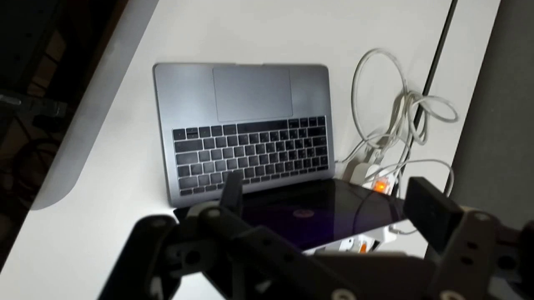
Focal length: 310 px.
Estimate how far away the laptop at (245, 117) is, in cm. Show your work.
Actual size: about 20.8 cm
Endpoints: (239, 64), (254, 191)
Apparent size = sqrt((254 - 239)^2 + (191 - 64)^2) = 128 px
Distance = focal length * actual size / apparent size = 310 * 20.8 / 128 = 50.4 cm
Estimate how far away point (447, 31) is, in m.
0.719
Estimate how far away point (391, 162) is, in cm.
65.3
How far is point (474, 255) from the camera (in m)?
0.088
